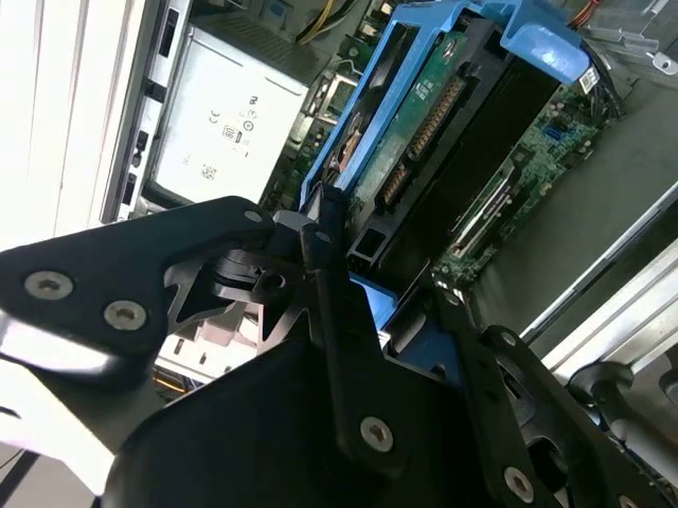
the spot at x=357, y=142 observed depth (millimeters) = 171
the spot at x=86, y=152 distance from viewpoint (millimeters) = 472
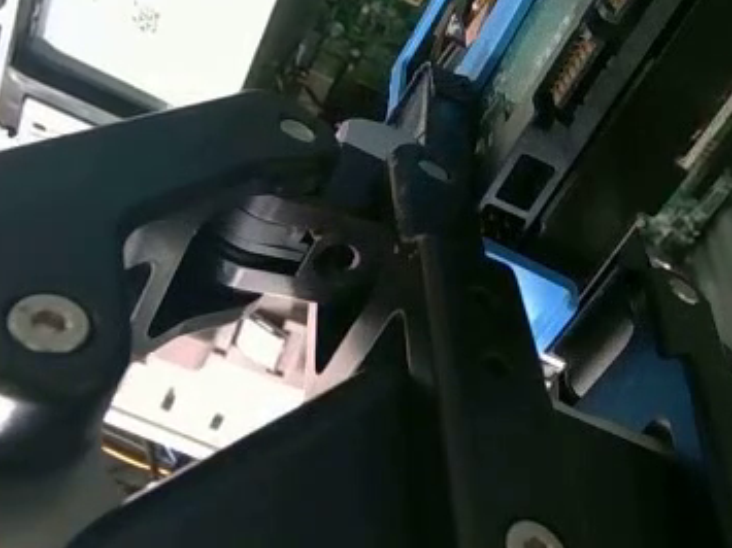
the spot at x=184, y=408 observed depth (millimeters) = 661
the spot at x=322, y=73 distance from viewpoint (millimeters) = 441
